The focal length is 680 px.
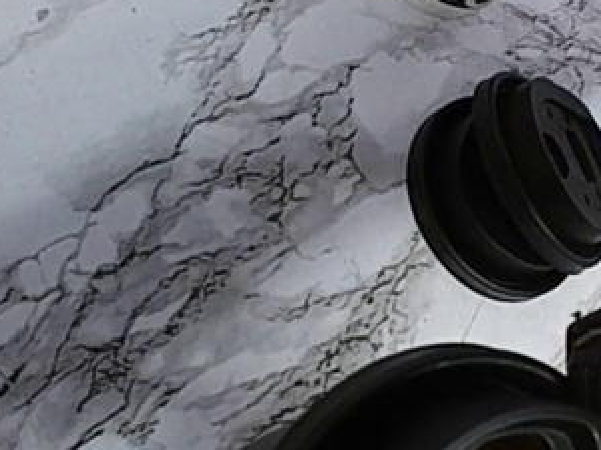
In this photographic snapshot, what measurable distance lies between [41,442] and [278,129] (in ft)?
0.45

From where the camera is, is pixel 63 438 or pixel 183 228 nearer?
pixel 63 438

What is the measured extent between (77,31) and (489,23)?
0.19 metres

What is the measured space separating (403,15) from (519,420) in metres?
0.23

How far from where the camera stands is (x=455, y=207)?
0.823 ft

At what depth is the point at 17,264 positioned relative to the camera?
0.20 m

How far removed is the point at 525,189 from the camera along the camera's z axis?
0.24 meters

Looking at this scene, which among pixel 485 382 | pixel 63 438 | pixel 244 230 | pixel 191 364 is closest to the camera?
pixel 485 382

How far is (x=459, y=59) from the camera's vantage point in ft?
0.97

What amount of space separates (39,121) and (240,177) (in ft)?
0.24

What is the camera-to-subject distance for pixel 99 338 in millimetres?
201

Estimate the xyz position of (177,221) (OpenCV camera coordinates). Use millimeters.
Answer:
(-40, -1, 223)

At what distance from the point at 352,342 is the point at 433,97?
114 mm

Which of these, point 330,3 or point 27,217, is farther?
point 330,3

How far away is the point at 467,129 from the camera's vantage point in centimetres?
25.4

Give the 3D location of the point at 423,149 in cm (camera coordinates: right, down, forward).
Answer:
(4.8, -3.0, 26.3)

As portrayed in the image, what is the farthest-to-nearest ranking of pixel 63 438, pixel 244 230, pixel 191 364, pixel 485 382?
pixel 244 230
pixel 191 364
pixel 63 438
pixel 485 382

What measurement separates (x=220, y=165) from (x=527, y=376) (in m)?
0.15

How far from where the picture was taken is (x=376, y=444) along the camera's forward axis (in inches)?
3.74

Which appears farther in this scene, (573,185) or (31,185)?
(573,185)

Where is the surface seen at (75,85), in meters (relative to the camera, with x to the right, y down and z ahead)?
(-0.077, -0.049, 0.223)

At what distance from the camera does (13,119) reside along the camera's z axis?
211 mm

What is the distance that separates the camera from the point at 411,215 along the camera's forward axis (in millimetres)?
259
